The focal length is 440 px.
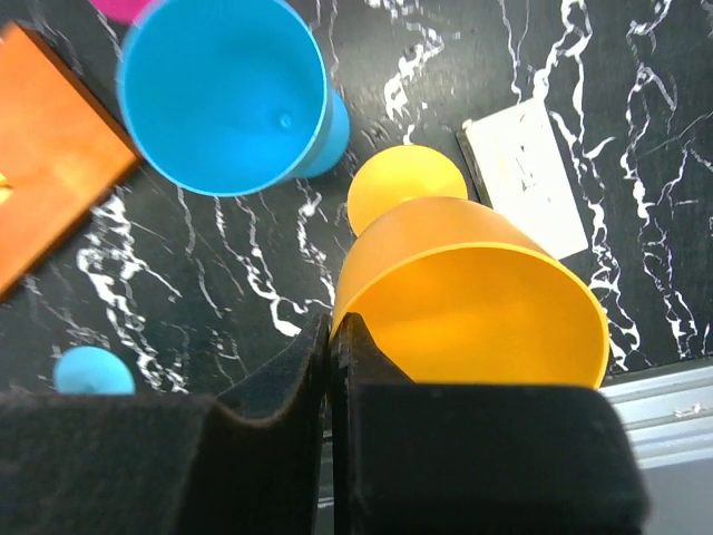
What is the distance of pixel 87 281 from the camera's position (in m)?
0.375

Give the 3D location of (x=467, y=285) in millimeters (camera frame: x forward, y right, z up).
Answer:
(189, 48, -6)

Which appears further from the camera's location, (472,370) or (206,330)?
(206,330)

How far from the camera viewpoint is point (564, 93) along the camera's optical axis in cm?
31.7

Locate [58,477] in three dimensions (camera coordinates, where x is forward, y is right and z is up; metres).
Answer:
(0.029, -0.020, -0.014)

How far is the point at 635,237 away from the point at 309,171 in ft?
0.853

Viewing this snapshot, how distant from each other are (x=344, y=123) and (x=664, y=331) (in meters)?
0.310

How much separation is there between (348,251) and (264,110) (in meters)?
0.130

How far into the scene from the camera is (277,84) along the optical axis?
0.257 m

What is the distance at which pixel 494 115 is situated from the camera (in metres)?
0.291

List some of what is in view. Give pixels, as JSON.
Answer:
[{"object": "yellow wine glass", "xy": [468, 301]}]

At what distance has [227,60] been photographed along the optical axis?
221mm

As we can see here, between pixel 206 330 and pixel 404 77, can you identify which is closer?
pixel 404 77

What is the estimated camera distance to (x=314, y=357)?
10.0cm

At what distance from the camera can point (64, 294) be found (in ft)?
1.247

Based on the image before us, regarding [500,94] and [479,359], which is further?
[500,94]

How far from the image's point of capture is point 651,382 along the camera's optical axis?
0.371 metres

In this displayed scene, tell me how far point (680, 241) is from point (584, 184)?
3.58 inches
